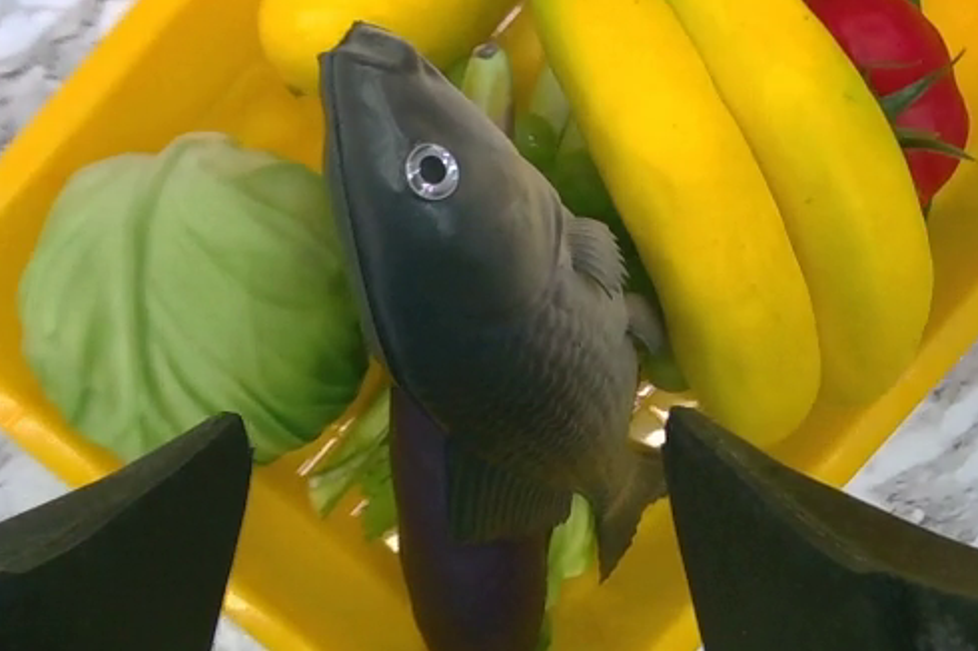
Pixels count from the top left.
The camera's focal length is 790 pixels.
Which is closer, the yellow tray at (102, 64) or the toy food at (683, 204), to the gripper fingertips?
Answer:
The toy food
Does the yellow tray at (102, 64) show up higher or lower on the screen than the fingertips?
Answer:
Higher
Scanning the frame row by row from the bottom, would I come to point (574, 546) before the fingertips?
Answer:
Yes
